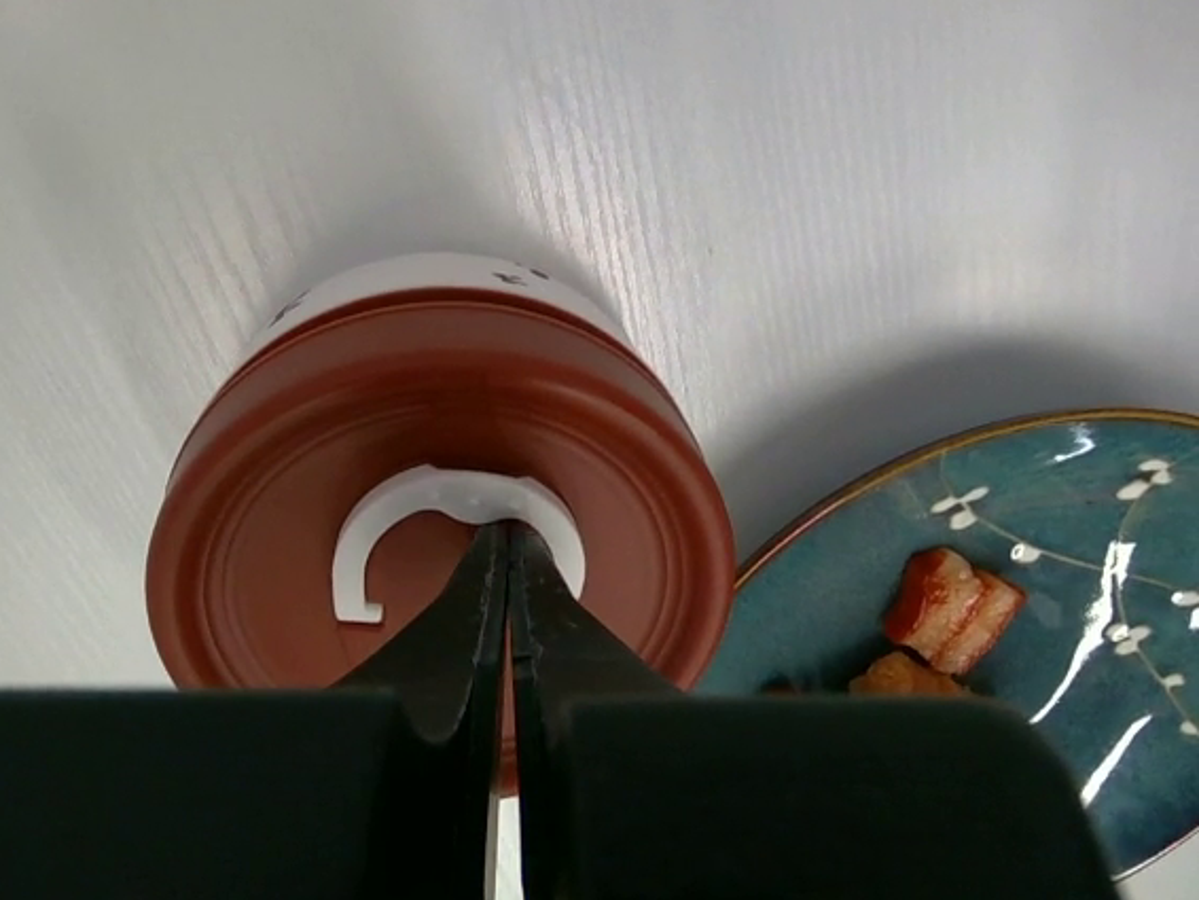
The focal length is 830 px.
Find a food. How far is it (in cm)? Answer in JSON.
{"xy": [952, 613], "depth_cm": 23.6}
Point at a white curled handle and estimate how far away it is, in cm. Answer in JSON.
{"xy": [471, 496], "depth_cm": 14.5}
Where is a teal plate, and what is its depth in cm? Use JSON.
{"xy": [1075, 507], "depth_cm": 23.0}
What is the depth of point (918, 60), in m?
0.185
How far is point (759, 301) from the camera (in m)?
0.207
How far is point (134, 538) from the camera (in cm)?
21.9
